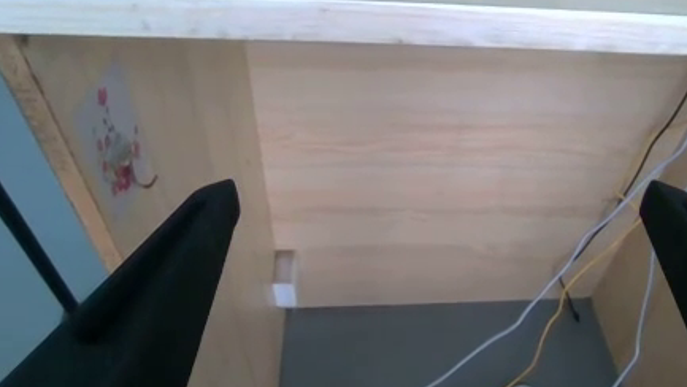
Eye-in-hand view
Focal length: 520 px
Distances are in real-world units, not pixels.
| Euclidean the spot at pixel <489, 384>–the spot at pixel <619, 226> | 40.8 cm. |
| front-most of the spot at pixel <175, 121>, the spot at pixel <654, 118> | The spot at pixel <175, 121>. |
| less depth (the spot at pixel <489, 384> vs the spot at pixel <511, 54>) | The spot at pixel <511, 54>. |
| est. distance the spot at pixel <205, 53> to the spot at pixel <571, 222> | 74.6 cm. |
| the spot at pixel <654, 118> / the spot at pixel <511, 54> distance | 28.4 cm. |
